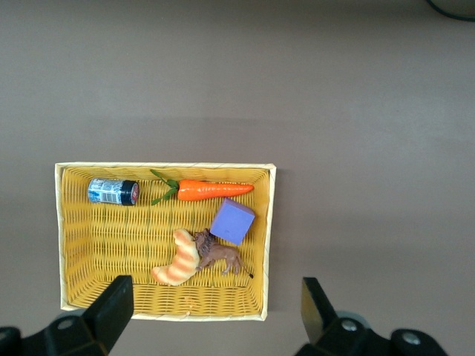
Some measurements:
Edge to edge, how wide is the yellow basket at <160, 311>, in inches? 15.1 in
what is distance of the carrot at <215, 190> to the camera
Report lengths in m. 0.539 m
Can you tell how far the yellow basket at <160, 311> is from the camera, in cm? 53.8 cm
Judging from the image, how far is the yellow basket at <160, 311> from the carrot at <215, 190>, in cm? 25.2 cm
